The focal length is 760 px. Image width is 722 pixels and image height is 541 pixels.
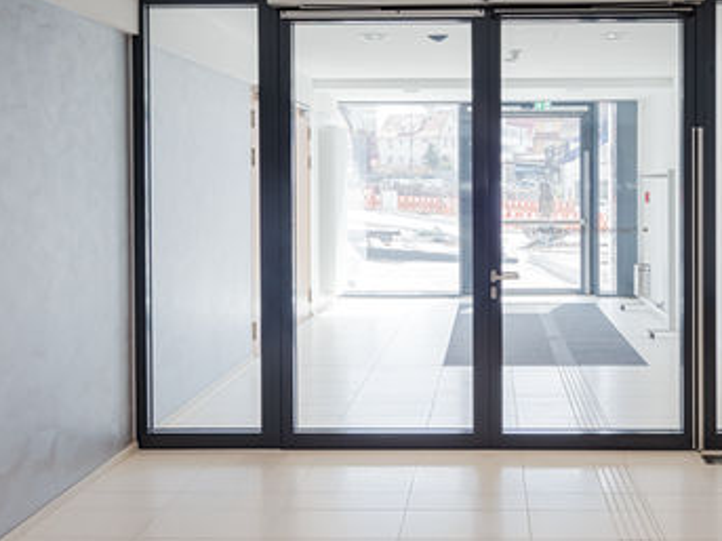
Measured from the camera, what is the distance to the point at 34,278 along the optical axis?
4.09 metres

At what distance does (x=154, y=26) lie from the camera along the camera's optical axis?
16.7ft

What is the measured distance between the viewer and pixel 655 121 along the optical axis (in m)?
5.15

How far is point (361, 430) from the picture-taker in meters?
5.03

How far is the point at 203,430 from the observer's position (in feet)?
17.3

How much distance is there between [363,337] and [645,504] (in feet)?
11.7

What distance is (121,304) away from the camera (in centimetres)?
503

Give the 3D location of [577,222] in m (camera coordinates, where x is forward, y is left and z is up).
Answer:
(5.16, -1.52, 0.34)

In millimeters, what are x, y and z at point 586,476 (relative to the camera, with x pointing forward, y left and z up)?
(4280, -1285, -1162)

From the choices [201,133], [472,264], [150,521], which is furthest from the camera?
[201,133]

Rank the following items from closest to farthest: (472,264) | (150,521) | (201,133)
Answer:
(150,521) < (472,264) < (201,133)

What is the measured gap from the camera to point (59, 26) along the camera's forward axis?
13.9 feet

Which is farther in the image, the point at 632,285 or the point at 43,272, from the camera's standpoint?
the point at 632,285

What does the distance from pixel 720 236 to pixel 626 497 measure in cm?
368

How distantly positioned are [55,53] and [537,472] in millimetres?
3471

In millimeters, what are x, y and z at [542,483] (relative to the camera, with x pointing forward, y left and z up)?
(4242, -1019, -1174)

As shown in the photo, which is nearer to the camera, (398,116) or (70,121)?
(70,121)

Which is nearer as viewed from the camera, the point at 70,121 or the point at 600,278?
the point at 70,121

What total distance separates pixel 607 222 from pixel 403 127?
162cm

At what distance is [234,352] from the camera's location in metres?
6.73

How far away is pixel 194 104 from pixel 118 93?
2.95 feet

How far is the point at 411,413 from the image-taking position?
5.29m

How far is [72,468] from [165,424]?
985 mm
